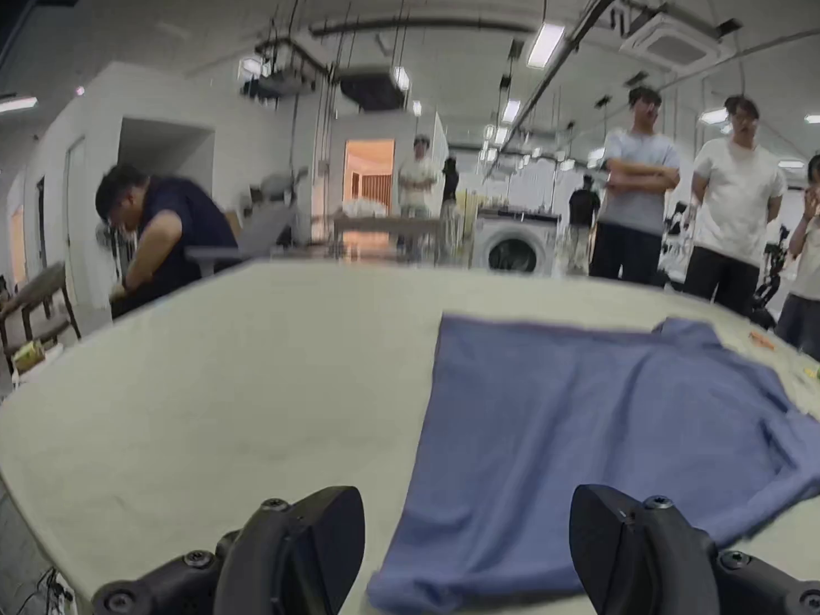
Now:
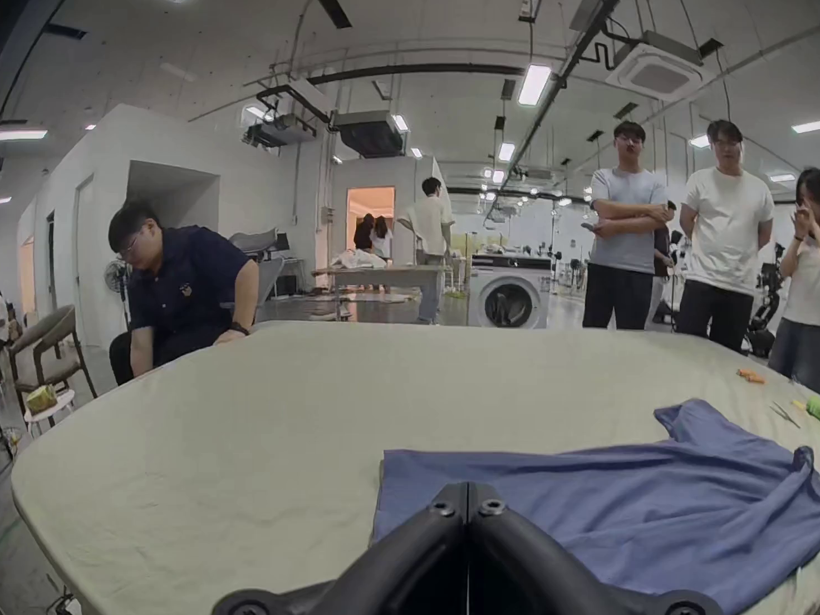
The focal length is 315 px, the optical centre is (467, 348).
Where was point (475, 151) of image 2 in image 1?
[479, 109]
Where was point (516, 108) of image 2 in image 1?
[524, 68]
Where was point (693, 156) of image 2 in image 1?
[702, 131]
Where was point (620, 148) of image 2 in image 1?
[638, 110]
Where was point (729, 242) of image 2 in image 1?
[739, 211]
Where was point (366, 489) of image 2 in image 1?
[393, 414]
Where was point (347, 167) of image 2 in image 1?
[345, 120]
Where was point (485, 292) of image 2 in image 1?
[489, 244]
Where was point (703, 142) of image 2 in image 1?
[717, 117]
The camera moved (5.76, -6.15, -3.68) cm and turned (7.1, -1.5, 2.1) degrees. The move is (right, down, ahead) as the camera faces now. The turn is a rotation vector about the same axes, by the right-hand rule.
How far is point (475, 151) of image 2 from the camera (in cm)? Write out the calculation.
In image 1: (479, 109)
Lens distortion: too large to triangulate
Depth by eye ≈ 790.8 cm
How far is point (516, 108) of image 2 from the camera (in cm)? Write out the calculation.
In image 1: (524, 68)
Lens distortion: too large to triangulate
Depth by eye ≈ 680.3 cm
